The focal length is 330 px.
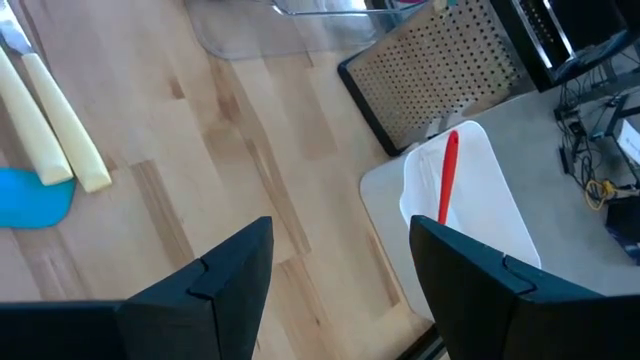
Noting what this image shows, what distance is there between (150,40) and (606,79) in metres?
2.966

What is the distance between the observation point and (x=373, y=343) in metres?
0.333

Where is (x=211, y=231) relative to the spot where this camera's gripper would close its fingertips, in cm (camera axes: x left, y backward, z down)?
(10.3, -17.0, 2.8)

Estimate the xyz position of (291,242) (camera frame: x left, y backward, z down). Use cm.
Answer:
(2.7, -31.3, 6.2)

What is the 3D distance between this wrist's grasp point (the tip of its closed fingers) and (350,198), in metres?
0.245

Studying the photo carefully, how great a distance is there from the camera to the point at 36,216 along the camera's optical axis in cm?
22.2

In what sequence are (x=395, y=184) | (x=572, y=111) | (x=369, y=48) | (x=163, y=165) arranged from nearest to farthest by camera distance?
(x=163, y=165), (x=395, y=184), (x=369, y=48), (x=572, y=111)

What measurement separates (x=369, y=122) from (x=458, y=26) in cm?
14.5

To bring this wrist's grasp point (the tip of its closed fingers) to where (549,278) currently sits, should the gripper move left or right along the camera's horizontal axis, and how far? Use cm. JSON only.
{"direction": "right", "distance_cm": 3.7}

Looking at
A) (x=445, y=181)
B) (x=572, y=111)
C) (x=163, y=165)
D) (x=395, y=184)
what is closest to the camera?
(x=163, y=165)

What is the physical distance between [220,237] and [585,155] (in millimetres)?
2959

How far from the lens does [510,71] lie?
0.254 meters

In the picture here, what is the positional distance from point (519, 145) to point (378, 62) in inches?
81.90

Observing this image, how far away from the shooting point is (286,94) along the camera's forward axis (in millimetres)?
340

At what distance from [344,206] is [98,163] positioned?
22.3cm

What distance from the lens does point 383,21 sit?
0.424m

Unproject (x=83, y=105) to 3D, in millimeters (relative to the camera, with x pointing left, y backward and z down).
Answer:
(184, -251, -56)

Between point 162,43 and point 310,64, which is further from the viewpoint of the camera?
point 310,64

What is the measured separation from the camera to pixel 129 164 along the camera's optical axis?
0.850ft

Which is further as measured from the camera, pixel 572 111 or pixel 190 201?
pixel 572 111

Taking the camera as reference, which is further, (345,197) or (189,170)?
(345,197)

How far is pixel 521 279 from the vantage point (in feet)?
0.214

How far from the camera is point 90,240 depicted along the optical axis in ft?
0.780

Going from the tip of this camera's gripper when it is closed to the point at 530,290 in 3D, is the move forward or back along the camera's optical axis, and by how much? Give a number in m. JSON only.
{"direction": "back", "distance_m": 0.048}

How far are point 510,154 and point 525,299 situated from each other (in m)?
2.231

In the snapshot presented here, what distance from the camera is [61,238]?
23.0cm

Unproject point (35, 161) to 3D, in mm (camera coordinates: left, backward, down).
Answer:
(197, -224, -11)
